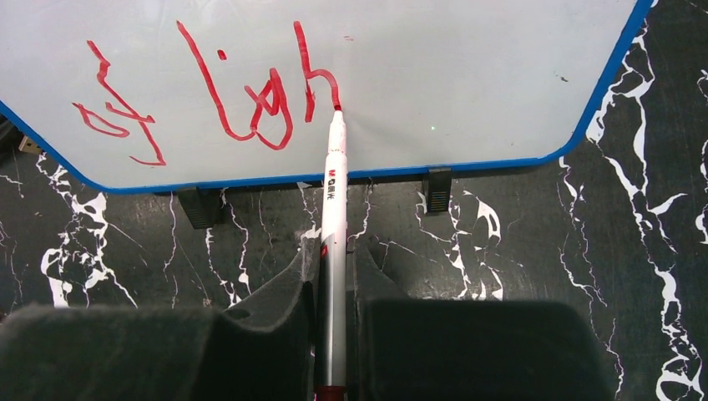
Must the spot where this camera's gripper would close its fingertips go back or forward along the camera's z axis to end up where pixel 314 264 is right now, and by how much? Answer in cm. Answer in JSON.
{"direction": "back", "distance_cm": 3.7}

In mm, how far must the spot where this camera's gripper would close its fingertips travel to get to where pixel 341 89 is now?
74

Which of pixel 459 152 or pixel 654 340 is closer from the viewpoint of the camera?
pixel 459 152

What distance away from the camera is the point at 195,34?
14.9cm

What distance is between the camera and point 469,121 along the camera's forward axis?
18.2 centimetres

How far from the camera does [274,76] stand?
0.164m

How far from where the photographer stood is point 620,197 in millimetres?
226

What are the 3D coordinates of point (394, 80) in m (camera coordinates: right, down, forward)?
(0.018, -0.056, 0.165)

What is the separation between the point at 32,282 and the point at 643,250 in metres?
0.422

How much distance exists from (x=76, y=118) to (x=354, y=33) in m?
0.151

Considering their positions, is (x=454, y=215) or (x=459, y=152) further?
(x=454, y=215)

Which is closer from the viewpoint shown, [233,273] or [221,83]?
[221,83]

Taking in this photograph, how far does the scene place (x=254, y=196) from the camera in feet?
0.820

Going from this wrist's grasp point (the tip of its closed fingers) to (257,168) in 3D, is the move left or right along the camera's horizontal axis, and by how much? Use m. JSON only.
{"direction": "left", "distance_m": 0.049}

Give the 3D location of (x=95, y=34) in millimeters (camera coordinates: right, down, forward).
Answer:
(-108, -71, 149)

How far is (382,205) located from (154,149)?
5.55 inches

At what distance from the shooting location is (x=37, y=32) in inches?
5.87

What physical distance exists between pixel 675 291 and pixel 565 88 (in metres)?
0.157

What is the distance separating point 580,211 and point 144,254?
0.297 metres

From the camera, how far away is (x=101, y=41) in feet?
0.499

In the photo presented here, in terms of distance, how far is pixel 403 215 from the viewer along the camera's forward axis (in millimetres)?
239

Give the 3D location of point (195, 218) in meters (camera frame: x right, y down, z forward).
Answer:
(-0.099, 0.009, 0.225)

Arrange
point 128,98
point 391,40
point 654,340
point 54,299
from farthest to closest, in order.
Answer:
point 54,299 > point 654,340 > point 128,98 > point 391,40

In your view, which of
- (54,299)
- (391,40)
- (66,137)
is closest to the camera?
(391,40)

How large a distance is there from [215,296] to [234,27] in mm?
178

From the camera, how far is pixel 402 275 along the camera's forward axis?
0.783ft

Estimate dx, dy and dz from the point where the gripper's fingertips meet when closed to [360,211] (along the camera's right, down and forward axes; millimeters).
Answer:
(12, -13, 93)
